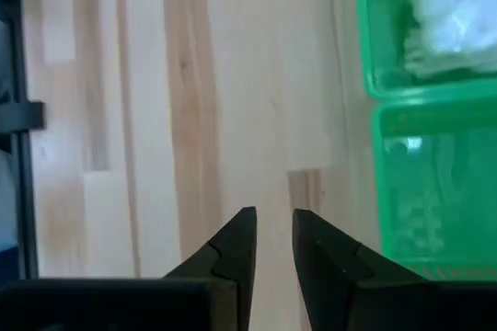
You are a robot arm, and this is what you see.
In the gripper's forward direction, the gap from the tips to the adjoining green basket at column 457, row 146 measures 9.2 cm.
To reach the adjoining green basket at column 457, row 146, the hand has to go right.
